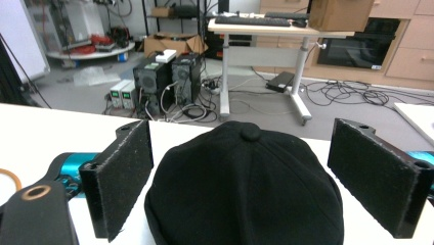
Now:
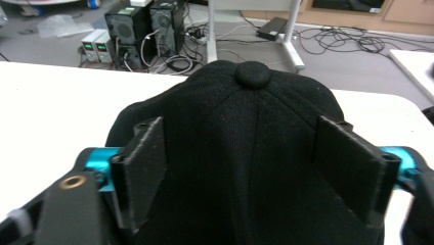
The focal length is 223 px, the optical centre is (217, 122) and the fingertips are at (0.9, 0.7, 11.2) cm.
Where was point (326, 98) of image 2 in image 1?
[298, 147]
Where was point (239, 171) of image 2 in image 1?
[241, 188]
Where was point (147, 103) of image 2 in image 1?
[185, 147]
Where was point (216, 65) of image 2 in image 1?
[230, 125]
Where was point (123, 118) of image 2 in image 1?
[169, 156]
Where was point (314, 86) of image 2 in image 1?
[289, 140]
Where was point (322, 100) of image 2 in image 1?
[295, 149]
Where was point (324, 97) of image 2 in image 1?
[297, 147]
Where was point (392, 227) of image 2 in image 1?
out of view
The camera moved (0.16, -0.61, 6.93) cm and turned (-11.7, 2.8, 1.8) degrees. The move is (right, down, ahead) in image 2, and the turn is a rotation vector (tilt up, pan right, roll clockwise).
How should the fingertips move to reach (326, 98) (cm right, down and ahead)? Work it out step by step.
In image 1: (298, 147)
Lens distortion: small
Without the rotation = (298, 147) rotated by (11.7, -2.8, -1.8) degrees = (286, 99)
Parallax in x = 286 - 326 = -40 px
Pixels from centre = 286 - 217 = 69 px
Depth = (focal length × move right - pixels from centre × move ahead) / parallax = (223 × 0.16 - 69 × 6.93) / (-40) = (35.68 - 478.17) / (-40) = -442.49 / (-40) = 11.1 cm
Right of the camera = (x - centre x) × depth / focal length = (326 - 217) × 11.1 / 223 = 5.4 cm
Down from the camera = (y - centre y) × depth / focal length = (98 - 122) × 11.1 / 223 = -1.2 cm
From the fingertips = (right, down, depth) - fingertips = (5.4, -1.2, 11.1) - (0.9, 0.7, 11.2) = (4.5, -1.9, -0.1) cm
Between the fingers? no
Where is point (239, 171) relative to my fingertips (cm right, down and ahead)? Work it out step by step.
In image 1: (241, 188)
Lens distortion: small
Without the rotation = (241, 188) rotated by (11.7, -2.8, -1.8) degrees = (231, 140)
Parallax in y = 140 - 171 = -31 px
Pixels from centre = 140 - 122 = 18 px
Depth = (focal length × move down - pixels from centre × move ahead) / parallax = (223 × (-0.61) - 18 × 6.93) / (-31) = (-136.03 - 124.74) / (-31) = -260.77 / (-31) = 8.4 cm
Right of the camera = (x - centre x) × depth / focal length = (239 - 217) × 8.4 / 223 = 0.8 cm
Down from the camera = (y - centre y) × depth / focal length = (171 - 122) × 8.4 / 223 = 1.8 cm
From the fingertips = (right, down, depth) - fingertips = (0.8, 1.8, 8.4) - (0.9, 0.7, 11.2) = (-0.1, 1.1, -2.8) cm
Between the fingers? maybe
